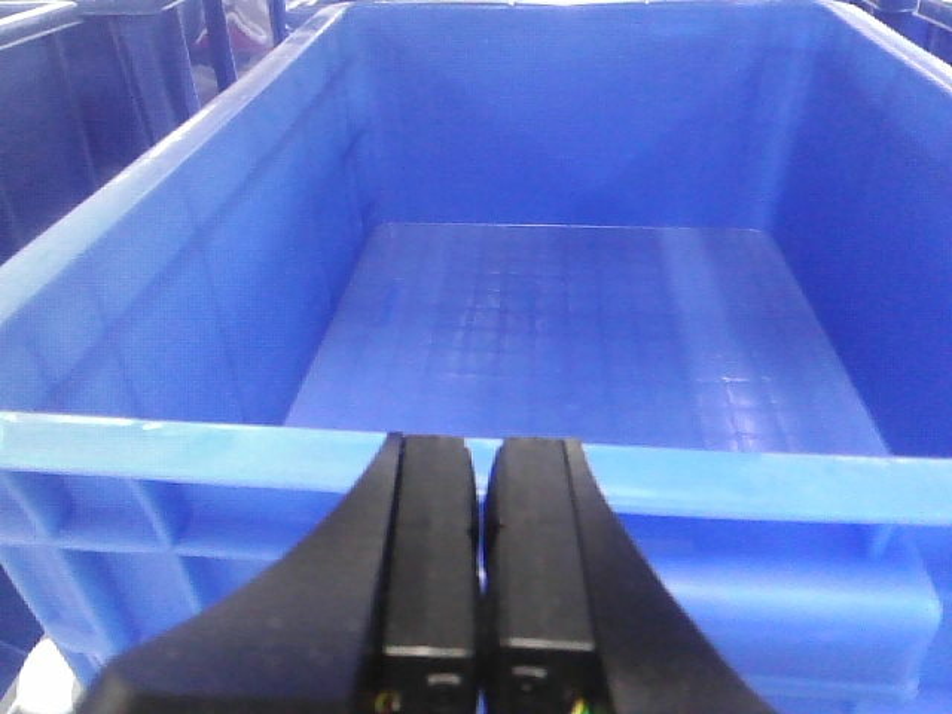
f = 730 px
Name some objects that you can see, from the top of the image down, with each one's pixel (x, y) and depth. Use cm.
1. blue plastic bin: [130, 66]; 59.7 cm
2. blue plastic bin: [45, 161]; 54.0 cm
3. blue plastic bin: [702, 246]; 51.7 cm

